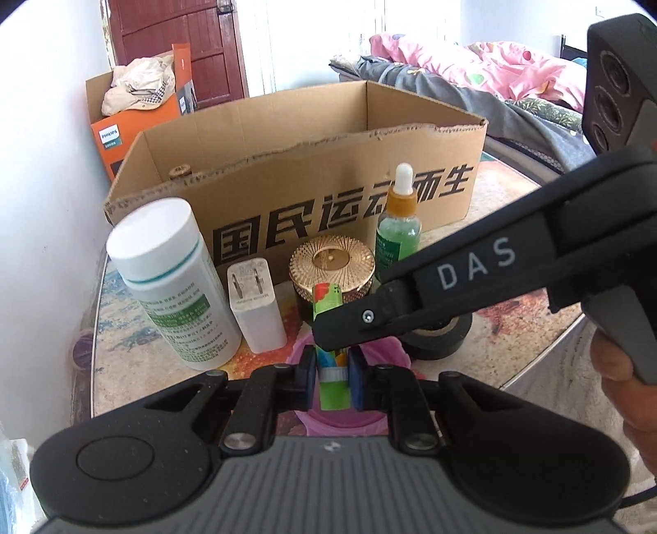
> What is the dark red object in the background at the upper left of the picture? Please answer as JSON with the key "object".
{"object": "door"}
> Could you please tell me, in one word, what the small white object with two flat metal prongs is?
Charger
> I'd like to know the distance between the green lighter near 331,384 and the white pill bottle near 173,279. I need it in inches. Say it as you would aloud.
four inches
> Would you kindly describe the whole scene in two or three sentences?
A black gripper marked "DAS" reaches over a table and holds a small, colourful item with a green end. Around it are a white bottle, a dropper bottle, a gold-lidded container, a roll of black tape and an open cardboard box with printed characters. Behind the table are a dark red door, an orange box with cloth in it and a bed with pink bedding.
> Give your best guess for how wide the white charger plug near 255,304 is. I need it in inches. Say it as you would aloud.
one inch
